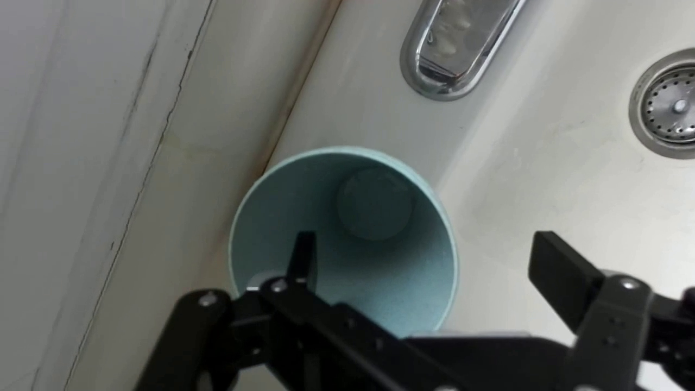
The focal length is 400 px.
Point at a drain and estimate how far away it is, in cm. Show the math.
Position in the image: (662, 101)
Edge pixels: (662, 59), (662, 155)
Apparent size = 155 - 59 = 96 px
Actual size ~ 10.1 cm
Depth = focal length * actual size / apparent size = 400 * 10.1 / 96 = 42.1 cm
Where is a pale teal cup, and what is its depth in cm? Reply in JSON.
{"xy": [341, 191], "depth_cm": 28.7}
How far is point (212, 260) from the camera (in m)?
0.323
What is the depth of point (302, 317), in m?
0.096
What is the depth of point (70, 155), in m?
0.190
